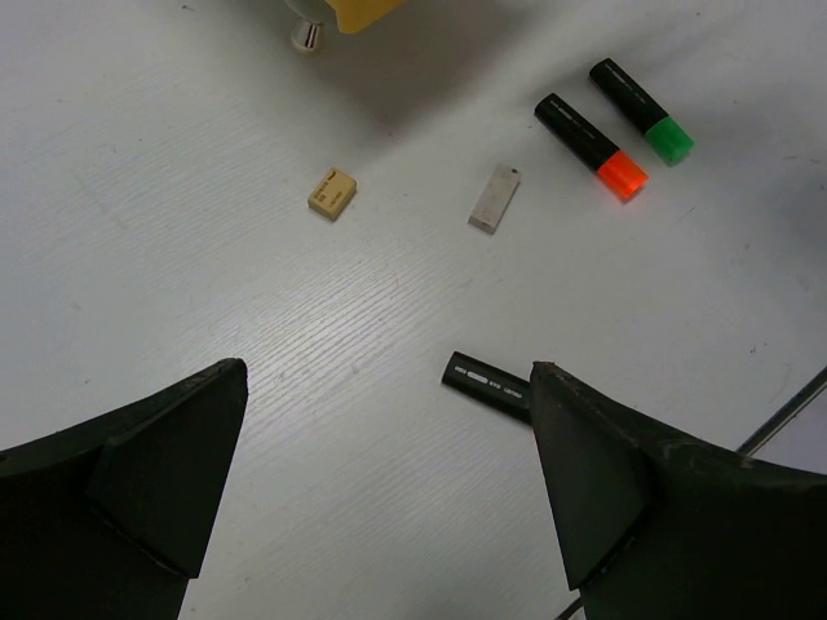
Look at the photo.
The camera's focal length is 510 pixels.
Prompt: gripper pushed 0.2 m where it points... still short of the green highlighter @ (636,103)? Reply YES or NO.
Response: YES

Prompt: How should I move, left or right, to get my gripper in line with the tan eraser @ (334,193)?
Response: With the gripper as reference, the tan eraser @ (334,193) sits to the left.

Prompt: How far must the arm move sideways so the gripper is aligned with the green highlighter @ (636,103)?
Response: The left/right gap between the gripper fingers and the green highlighter @ (636,103) measures 19 cm right.

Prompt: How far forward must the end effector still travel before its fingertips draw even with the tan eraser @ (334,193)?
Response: Projected onto the approach axis, the distance from the fingertips to the tan eraser @ (334,193) comes to 22 cm.

